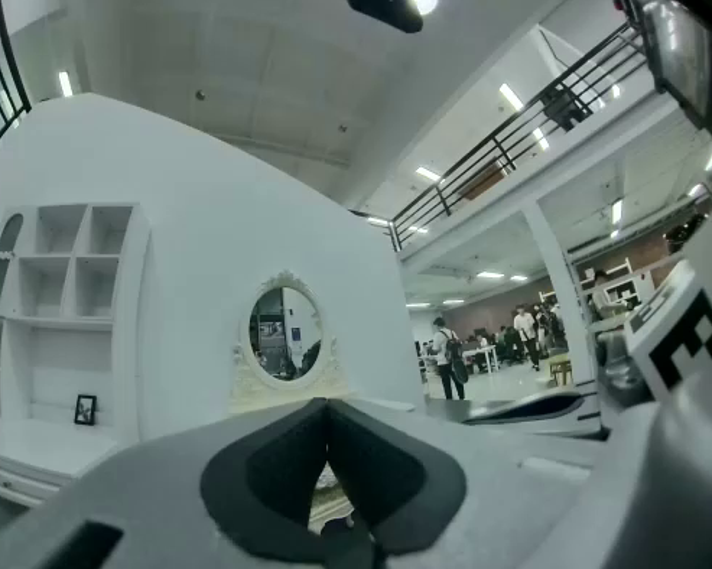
- Who's closer to the camera, pixel (x=504, y=228) or pixel (x=267, y=392)?
= pixel (x=267, y=392)
- how far is it pixel (x=267, y=392) to pixel (x=312, y=181)
Report lengths in metres. Leave out the unit.
= 5.51
- Estimate depth: pixel (x=312, y=181). Report lengths in metres. Leave out the unit.
= 5.38
- Compute the depth of pixel (x=458, y=156) in camera coordinates. Report lengths in metres. Leave out the unit.
= 4.79
